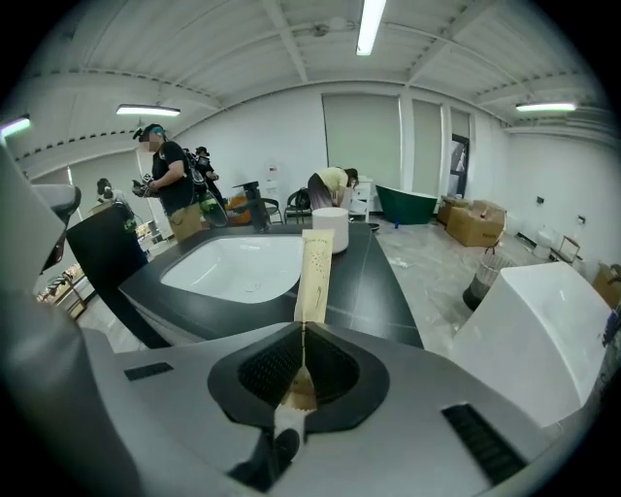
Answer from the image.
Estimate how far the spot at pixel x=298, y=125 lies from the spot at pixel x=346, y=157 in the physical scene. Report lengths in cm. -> Somewhere around 115.8 cm.
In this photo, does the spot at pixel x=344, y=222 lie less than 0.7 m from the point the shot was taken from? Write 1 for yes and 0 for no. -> 1
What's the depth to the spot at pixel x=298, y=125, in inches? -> It's 93.8 in away.
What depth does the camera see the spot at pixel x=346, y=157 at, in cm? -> Close to 263.5 cm.
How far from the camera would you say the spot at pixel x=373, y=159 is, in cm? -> Depth: 256.8 cm.
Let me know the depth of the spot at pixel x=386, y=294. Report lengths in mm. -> 231 mm or so.
